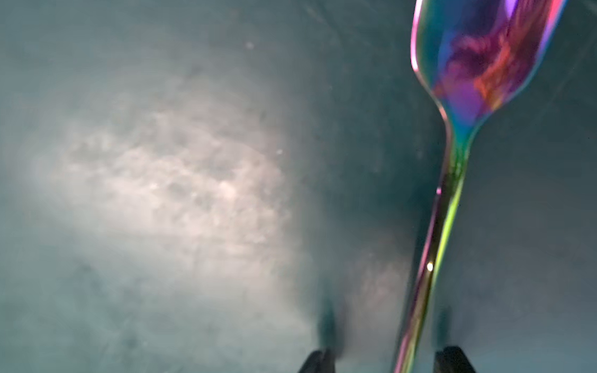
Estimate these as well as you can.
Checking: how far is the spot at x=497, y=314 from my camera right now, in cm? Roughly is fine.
9 cm.
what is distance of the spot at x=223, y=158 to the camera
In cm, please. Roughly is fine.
Close to 8 cm.
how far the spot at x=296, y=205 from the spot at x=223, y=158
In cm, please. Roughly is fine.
My estimate is 2 cm.
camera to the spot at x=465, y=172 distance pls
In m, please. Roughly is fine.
About 0.07 m from the camera.
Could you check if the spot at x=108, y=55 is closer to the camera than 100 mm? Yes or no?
yes
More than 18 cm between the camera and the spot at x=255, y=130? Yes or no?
no
